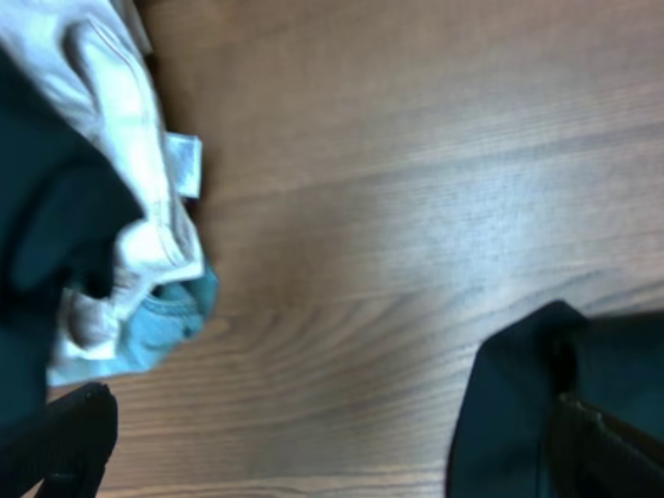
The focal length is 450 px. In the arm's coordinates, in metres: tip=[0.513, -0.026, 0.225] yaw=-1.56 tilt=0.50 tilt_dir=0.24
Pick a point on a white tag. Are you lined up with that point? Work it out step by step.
White tag: at (183, 144)
Going straight down, the gripper lands at: (371, 307)
Gap right in the picture ≈ -0.116 m
Gap up in the picture ≈ 0.105 m
Picture right, in the arm's axes = (cos(yaw), sin(yaw)) = (cos(-1.56), sin(-1.56)) = (0.011, -1.000)
Picture up, in the arm's axes = (-sin(yaw), cos(yaw)) = (1.000, 0.011)
Move = gap right × picture right + gap up × picture up = -0.116 × (0.011, -1.000) + 0.105 × (1.000, 0.011) = (0.104, 0.117) m
Goal = tip + move = (0.513, -0.026) + (0.104, 0.117) = (0.617, 0.091) m
Distance to move = √(0.104² + 0.117²) = 0.157 m
Lined up (within 0.02 m)? 0.157 ≥ 0.02, so no
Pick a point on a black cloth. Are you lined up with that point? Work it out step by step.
Black cloth: at (14, 205)
Going straight down, the gripper lands at: (371, 307)
Gap right in the picture ≈ -0.163 m
Gap up in the picture ≈ 0.057 m
Picture right, in the arm's axes = (cos(yaw), sin(yaw)) = (cos(-1.56), sin(-1.56)) = (0.011, -1.000)
Picture up, in the arm's axes = (-sin(yaw), cos(yaw)) = (1.000, 0.011)
Move = gap right × picture right + gap up × picture up = -0.163 × (0.011, -1.000) + 0.057 × (1.000, 0.011) = (0.055, 0.164) m
Goal = tip + move = (0.513, -0.026) + (0.055, 0.164) = (0.568, 0.138) m
Distance to move = √(0.055² + 0.164²) = 0.173 m
Lined up (within 0.02 m)? 0.173 ≥ 0.02, so no
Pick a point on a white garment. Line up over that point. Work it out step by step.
White garment: at (65, 39)
Going straight down, the gripper lands at: (371, 307)
Gap right in the picture ≈ -0.167 m
Gap up in the picture ≈ 0.155 m
Picture right, in the arm's axes = (cos(yaw), sin(yaw)) = (cos(-1.56), sin(-1.56)) = (0.011, -1.000)
Picture up, in the arm's axes = (-sin(yaw), cos(yaw)) = (1.000, 0.011)
Move = gap right × picture right + gap up × picture up = -0.167 × (0.011, -1.000) + 0.155 × (1.000, 0.011) = (0.153, 0.169) m
Goal = tip + move = (0.513, -0.026) + (0.153, 0.169) = (0.666, 0.143) m
Distance to move = √(0.153² + 0.169²) = 0.228 m
Already lined up (within 0.02 m)? 0.228 ≥ 0.02, so no
